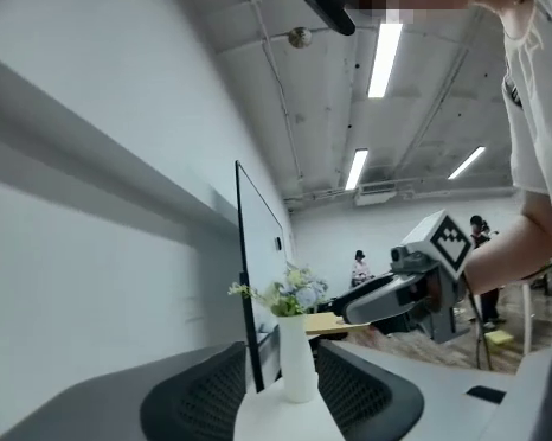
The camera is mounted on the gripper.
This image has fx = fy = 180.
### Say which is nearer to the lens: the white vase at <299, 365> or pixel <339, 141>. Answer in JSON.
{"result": "white vase at <299, 365>"}

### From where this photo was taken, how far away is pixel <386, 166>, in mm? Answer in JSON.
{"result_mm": 3958}

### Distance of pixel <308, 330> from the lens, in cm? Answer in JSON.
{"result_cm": 112.9}

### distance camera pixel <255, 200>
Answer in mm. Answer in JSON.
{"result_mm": 1131}

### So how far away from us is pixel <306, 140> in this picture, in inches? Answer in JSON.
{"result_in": 120.7}

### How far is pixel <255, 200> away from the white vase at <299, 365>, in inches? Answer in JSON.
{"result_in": 36.8}

